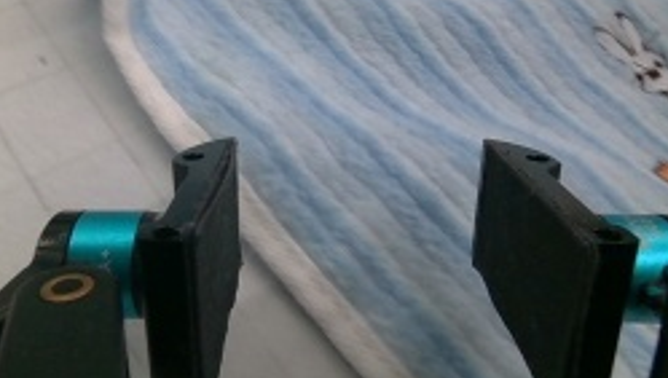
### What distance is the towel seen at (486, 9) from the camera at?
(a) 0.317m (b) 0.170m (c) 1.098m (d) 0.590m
b

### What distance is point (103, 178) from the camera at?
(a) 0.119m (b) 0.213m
a

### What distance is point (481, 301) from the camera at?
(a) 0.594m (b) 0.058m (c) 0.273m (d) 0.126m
d

